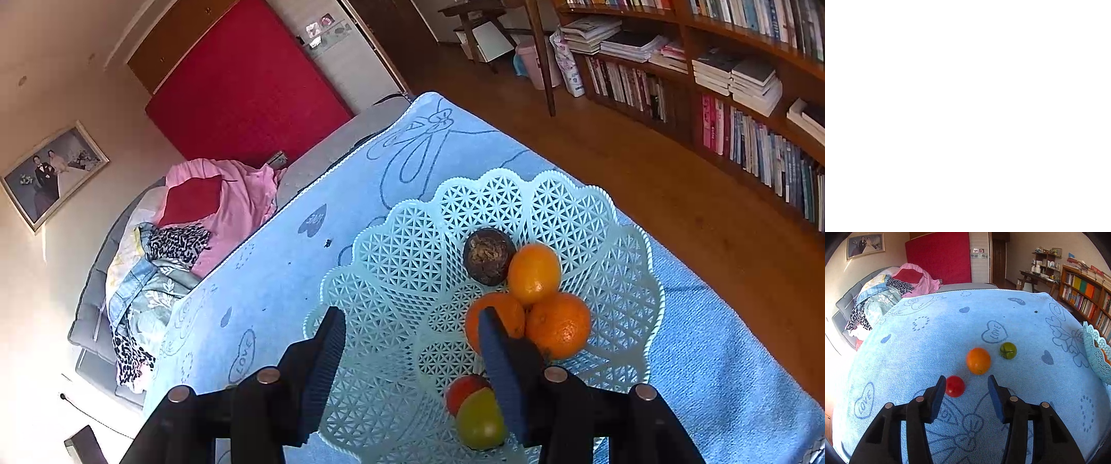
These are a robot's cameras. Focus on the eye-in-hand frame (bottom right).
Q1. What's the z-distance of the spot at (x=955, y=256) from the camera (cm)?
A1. about 202.9 centimeters

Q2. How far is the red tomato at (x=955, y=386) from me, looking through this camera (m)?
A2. about 0.131 meters

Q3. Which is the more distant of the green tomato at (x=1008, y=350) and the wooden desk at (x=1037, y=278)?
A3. the wooden desk

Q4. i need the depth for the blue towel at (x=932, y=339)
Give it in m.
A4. about 0.220 meters

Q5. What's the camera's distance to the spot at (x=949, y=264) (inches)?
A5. about 85.5 inches

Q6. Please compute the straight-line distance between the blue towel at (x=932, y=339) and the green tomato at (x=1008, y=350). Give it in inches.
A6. about 5.9 inches

